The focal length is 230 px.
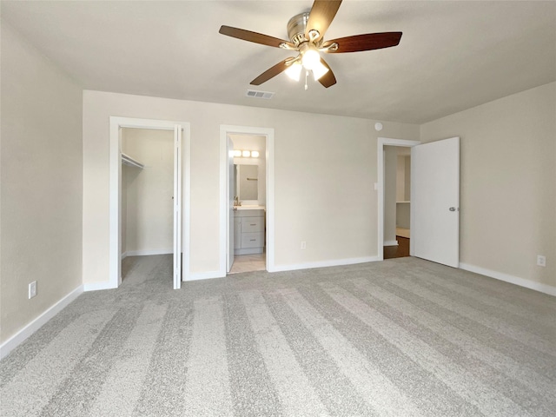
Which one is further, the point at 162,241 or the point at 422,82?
the point at 162,241

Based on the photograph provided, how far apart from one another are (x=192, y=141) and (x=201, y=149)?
15 cm

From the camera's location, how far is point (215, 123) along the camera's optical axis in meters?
3.15

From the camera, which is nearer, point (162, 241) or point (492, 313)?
point (492, 313)

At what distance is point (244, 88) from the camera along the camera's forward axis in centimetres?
270

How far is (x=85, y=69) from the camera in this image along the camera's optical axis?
227 centimetres

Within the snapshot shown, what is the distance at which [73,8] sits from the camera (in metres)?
1.54

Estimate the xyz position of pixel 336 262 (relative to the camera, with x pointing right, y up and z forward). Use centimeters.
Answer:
(96, -89, 378)

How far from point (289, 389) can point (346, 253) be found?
2.75 metres

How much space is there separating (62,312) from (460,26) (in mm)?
4181

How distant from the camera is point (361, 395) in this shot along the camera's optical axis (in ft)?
4.23

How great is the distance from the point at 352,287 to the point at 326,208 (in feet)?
4.32

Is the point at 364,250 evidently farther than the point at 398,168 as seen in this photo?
No

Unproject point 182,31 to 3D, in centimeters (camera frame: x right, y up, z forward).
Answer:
(-73, 135, 176)

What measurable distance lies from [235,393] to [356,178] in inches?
133

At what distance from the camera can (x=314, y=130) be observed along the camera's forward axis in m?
3.63

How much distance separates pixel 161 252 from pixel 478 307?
489 centimetres

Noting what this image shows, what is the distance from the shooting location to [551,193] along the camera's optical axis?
2.66m

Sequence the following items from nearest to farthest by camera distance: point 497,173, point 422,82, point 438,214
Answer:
point 422,82
point 497,173
point 438,214

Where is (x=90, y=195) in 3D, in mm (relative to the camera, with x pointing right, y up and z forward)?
(-2228, 150, 2748)

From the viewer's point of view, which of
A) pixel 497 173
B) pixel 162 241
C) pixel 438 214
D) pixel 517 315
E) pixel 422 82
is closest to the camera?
pixel 517 315

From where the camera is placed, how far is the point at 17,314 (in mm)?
1764

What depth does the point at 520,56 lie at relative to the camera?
2.09 m
